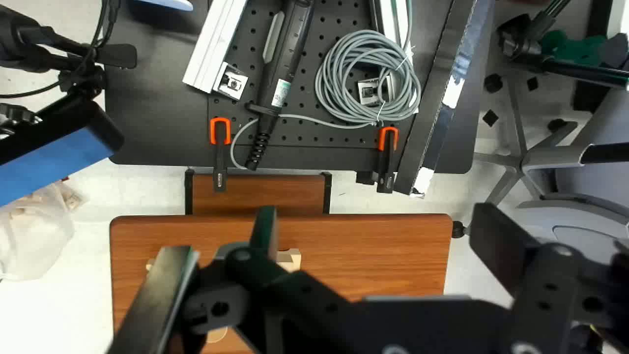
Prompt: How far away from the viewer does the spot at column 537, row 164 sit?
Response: approximately 37.6 inches

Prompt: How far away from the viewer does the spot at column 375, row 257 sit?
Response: approximately 25.8 inches

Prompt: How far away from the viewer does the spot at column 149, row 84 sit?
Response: approximately 20.2 inches

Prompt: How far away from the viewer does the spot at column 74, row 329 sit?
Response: approximately 52.0 inches

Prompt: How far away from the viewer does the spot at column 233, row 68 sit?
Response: approximately 20.3 inches

